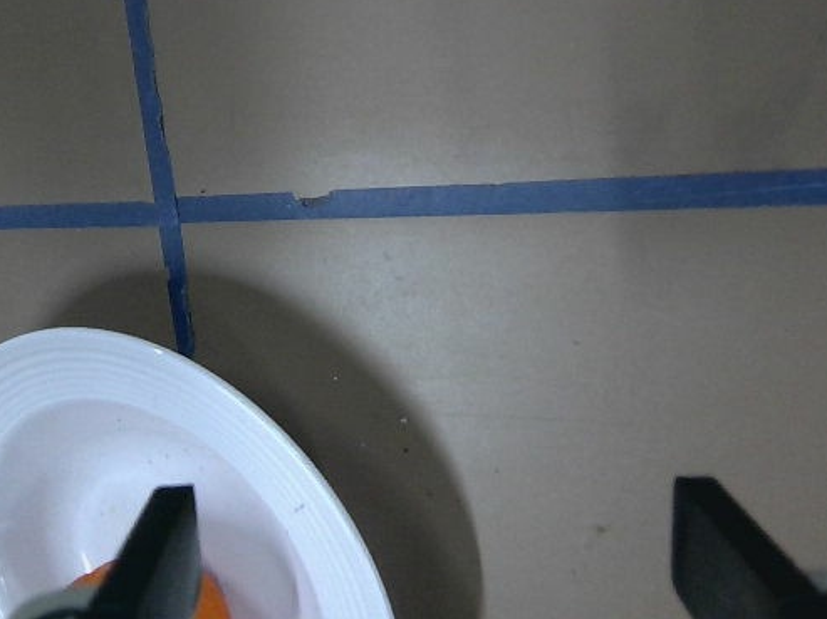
The fingertips would draw level with the white round plate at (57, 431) after a forward move of 5.6 inches.
I need to move sideways to line up with the white round plate, and the move is 5.3 inches left.
